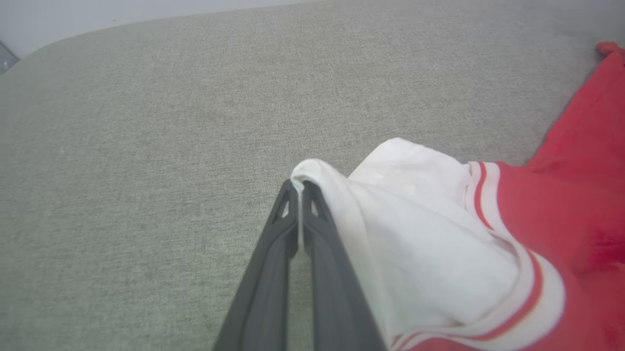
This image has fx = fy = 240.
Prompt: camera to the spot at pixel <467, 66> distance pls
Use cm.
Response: ~22.5 centimetres

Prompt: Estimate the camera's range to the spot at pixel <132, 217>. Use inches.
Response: ~5.9 inches

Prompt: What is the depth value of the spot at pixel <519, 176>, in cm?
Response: ~14.4 centimetres

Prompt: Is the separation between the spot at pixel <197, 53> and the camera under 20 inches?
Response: yes

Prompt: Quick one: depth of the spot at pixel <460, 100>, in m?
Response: ~0.197 metres

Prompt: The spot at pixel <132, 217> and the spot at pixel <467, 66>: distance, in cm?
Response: ~30.3 centimetres

